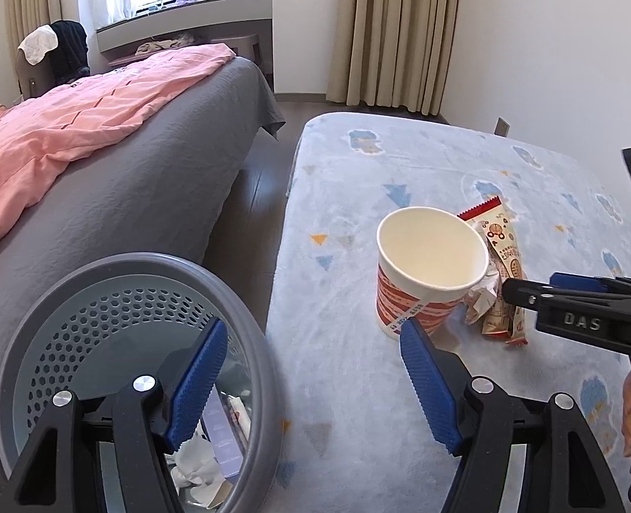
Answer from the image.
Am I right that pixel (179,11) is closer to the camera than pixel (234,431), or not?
nope
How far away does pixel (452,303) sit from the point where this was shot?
170mm
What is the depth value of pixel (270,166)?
1258mm
